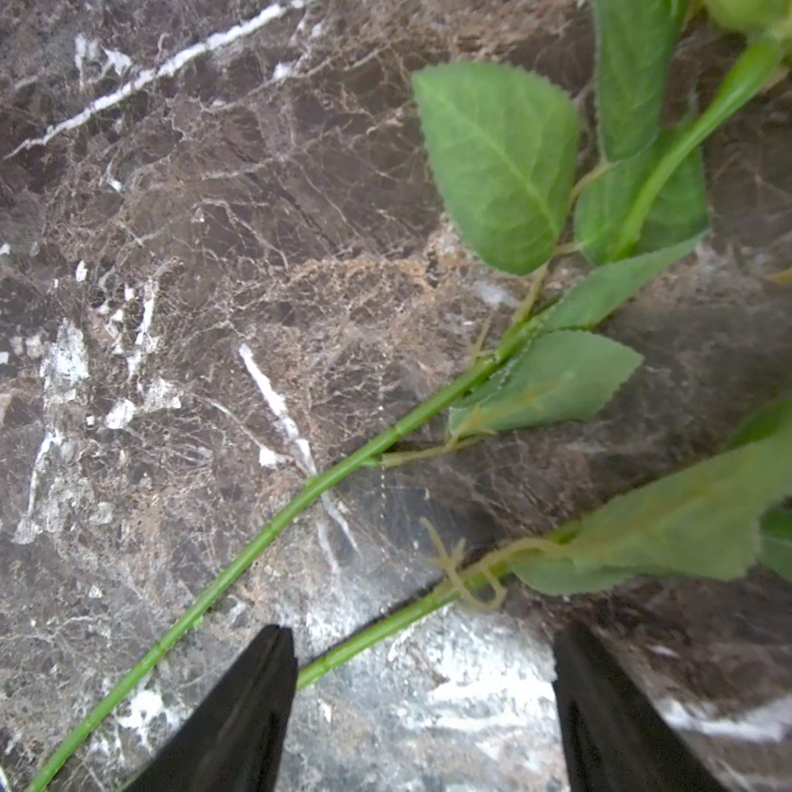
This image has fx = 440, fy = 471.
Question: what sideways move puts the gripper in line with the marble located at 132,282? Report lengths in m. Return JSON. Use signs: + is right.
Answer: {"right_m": -0.127}

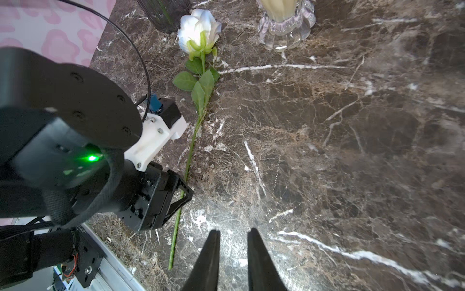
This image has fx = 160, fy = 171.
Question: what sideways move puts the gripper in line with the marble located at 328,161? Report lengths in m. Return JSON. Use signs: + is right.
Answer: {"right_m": 0.130}

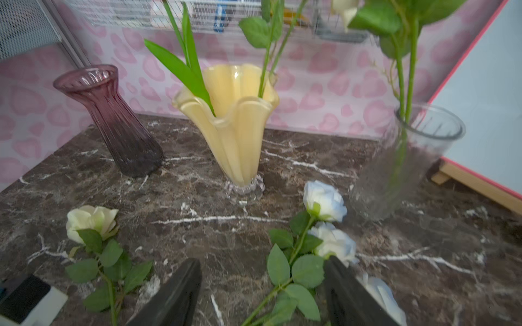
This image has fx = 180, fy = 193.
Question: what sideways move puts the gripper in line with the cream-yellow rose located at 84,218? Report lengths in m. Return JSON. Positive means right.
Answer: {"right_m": -0.318}

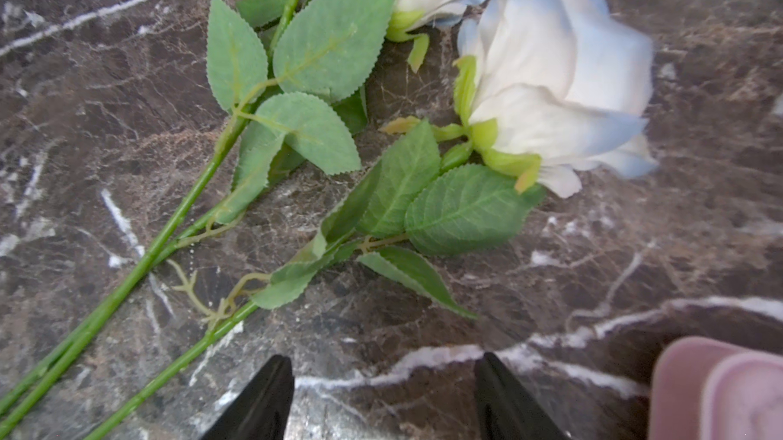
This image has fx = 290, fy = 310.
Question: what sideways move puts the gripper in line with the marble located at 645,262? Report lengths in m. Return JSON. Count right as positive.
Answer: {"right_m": 0.115}

